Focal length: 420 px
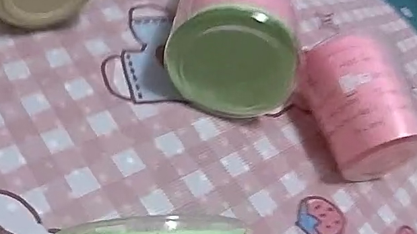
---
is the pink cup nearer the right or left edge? right
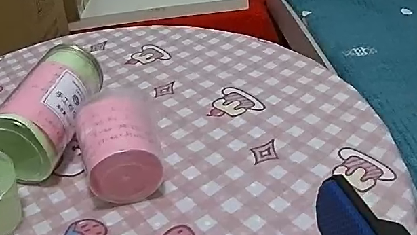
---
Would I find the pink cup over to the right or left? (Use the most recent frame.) left
